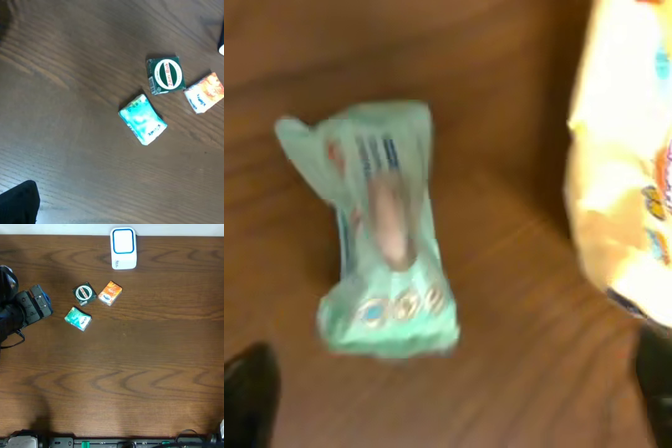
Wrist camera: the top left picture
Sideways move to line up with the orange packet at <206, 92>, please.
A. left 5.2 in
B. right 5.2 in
B
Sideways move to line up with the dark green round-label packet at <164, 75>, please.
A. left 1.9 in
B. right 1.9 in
B
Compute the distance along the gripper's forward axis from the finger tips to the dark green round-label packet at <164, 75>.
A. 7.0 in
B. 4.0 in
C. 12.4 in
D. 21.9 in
C
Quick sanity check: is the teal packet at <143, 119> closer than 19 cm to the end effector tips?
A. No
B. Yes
A
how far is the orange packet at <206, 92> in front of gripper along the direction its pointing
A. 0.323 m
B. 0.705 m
A
